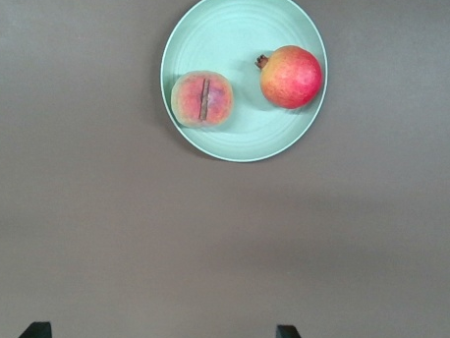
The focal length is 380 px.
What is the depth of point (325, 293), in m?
0.62
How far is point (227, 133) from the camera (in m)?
0.55
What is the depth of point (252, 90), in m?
0.53
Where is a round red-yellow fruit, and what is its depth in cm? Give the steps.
Position in the image: (291, 78)
Opposite edges: (282, 46), (298, 107)
Size in pixels = √((298 - 282)² + (107 - 46)²) = 63 px
Actual size ≈ 7.9 cm
Distance from the camera = focal length × actual size / size in pixels = 380 × 7.9 / 63 = 47.7 cm
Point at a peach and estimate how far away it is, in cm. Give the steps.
Position in the image: (201, 97)
Opposite edges: (171, 99), (233, 99)
Size in pixels = 233 - 171 = 62 px
Actual size ≈ 7.4 cm
Distance from the camera = focal length × actual size / size in pixels = 380 × 7.4 / 62 = 45.4 cm
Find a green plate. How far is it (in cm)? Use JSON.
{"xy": [239, 24], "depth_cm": 51.1}
